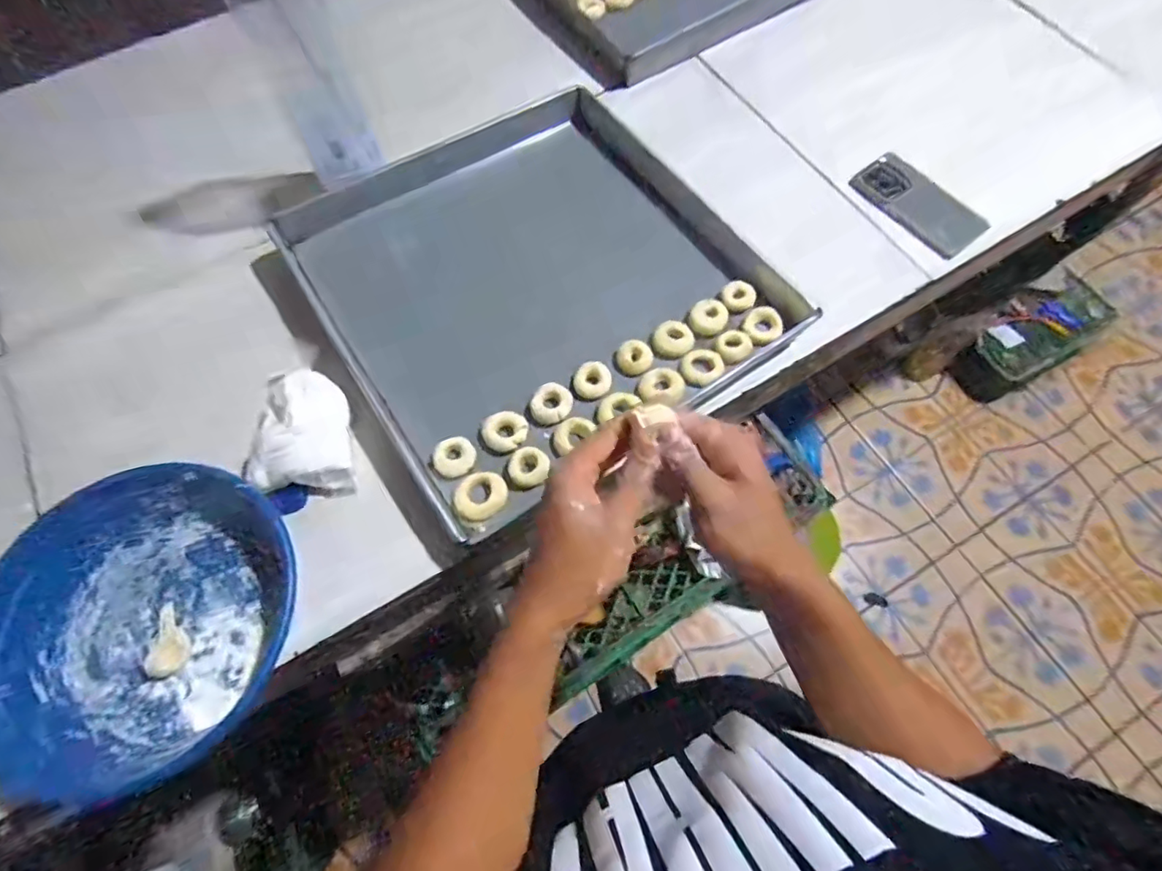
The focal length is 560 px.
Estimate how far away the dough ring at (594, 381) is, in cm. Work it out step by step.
Edge pixels: (571, 381), (612, 381)
True size: about 4.5 cm
Size in pixels = 612 - 571 = 41 px
Depth = focal length * true size / size in pixels = 560 * 4.5 / 41 = 61.5 cm
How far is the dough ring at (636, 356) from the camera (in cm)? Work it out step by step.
Edge pixels: (613, 358), (654, 358)
True size: about 4.6 cm
Size in pixels = 654 - 613 = 41 px
Depth = focal length * true size / size in pixels = 560 * 4.6 / 41 = 62.8 cm
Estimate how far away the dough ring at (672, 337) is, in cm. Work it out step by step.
Edge pixels: (650, 340), (695, 340)
True size: about 5.1 cm
Size in pixels = 695 - 650 = 45 px
Depth = focal length * true size / size in pixels = 560 * 5.1 / 45 = 63.5 cm
